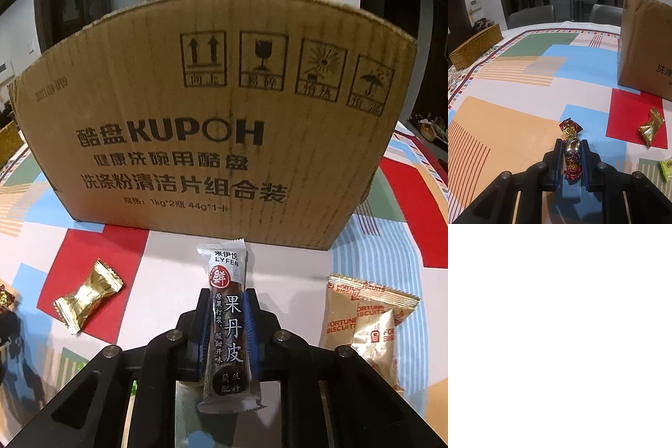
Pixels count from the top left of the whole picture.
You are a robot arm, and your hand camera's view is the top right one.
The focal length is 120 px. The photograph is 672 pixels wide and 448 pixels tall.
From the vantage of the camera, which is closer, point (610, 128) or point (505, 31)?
point (610, 128)

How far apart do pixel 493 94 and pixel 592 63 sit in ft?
0.682

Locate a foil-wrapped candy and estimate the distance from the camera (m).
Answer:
(571,136), 0.117 m

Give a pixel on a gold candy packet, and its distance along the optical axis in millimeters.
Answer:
(651, 129), 117 millimeters

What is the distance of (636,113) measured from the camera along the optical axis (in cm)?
14.5

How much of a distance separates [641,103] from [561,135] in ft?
0.429

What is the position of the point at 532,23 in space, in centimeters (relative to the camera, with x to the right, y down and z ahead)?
(-19.3, -56.9, 60.7)

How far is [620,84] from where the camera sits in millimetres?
173

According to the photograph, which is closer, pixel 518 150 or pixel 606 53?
pixel 518 150

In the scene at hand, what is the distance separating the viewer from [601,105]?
16.1 centimetres

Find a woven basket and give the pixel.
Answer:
(476,47)

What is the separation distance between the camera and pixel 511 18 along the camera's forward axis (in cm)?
60.9

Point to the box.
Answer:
[669,62]

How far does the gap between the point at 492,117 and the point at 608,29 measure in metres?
0.532

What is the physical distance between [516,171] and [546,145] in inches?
1.97

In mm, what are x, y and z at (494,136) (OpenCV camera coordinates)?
(-96, 35, 153)

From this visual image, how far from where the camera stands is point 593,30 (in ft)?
1.246

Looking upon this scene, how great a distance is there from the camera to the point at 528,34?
0.429m

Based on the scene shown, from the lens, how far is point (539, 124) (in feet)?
0.510

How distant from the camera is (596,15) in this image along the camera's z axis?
22.86 inches

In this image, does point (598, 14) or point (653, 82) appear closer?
point (653, 82)
